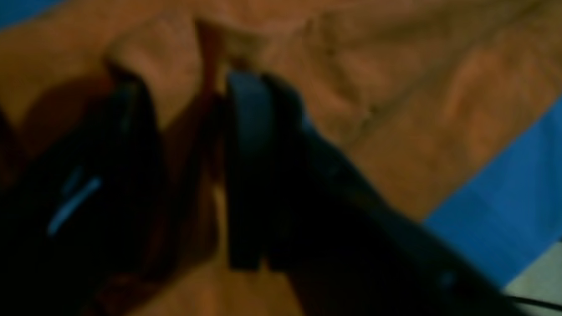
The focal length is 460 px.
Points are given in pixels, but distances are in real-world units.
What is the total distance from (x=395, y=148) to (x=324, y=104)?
4.5cm

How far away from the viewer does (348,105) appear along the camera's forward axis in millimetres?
174

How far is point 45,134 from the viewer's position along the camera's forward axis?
0.116 metres

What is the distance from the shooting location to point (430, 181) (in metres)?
0.205

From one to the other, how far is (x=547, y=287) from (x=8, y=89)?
1.775m

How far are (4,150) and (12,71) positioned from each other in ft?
0.074

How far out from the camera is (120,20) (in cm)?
13.3

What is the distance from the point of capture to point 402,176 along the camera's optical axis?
198 millimetres

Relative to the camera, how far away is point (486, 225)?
0.811 ft

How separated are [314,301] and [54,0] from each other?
0.118m

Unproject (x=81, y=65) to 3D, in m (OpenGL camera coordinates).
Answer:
(-0.056, 0.026, -0.120)

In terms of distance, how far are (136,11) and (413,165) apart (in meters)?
0.128

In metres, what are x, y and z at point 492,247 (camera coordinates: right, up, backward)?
(0.104, -0.045, -0.250)

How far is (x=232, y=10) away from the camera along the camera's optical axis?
6.09 inches

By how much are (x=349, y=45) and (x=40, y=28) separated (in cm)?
10.8

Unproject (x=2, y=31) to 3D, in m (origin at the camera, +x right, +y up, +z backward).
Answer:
(-0.077, 0.035, -0.114)

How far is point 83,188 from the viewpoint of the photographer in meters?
0.074

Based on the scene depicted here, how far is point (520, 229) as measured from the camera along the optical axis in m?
0.261
